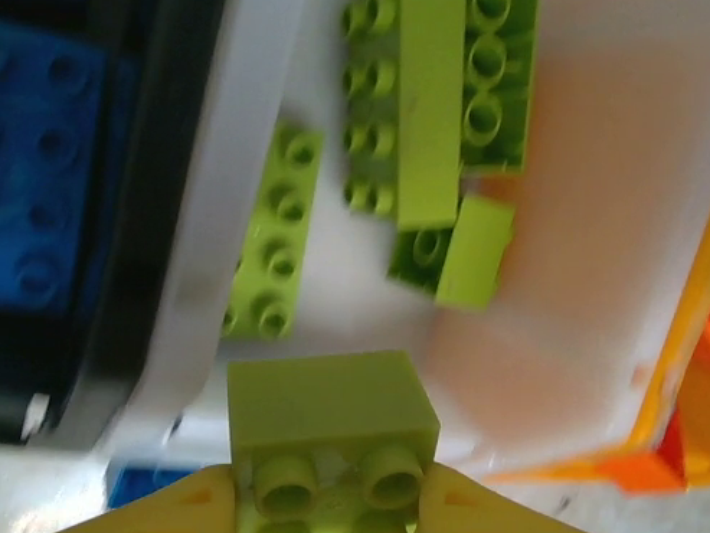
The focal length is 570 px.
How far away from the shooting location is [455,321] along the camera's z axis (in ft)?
0.65

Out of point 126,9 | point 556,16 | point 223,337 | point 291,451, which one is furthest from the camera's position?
point 556,16

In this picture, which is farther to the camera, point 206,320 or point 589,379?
point 589,379

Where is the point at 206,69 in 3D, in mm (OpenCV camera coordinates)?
(-22, -30, 85)

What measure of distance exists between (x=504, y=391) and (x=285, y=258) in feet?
0.25

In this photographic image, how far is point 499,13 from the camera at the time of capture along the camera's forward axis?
169mm

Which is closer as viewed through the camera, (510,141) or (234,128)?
(234,128)

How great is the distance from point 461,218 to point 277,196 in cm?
5.3

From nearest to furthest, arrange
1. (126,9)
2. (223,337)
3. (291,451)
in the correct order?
(291,451) → (126,9) → (223,337)

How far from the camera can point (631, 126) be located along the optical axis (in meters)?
0.15

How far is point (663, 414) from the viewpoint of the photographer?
146 mm

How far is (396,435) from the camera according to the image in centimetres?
8.2

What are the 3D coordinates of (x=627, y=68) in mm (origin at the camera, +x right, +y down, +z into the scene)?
(73, -53, 159)

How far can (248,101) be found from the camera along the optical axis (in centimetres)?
8.9

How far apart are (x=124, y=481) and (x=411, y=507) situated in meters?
0.10

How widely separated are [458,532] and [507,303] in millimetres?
116

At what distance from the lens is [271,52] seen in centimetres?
8.9

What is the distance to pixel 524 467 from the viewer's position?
16.5cm

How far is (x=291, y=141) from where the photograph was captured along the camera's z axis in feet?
0.52

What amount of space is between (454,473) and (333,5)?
0.457 ft

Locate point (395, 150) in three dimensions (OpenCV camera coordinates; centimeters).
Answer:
(1.1, -3.1, 15.4)

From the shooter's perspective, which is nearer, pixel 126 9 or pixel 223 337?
pixel 126 9

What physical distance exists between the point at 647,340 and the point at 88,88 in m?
0.15
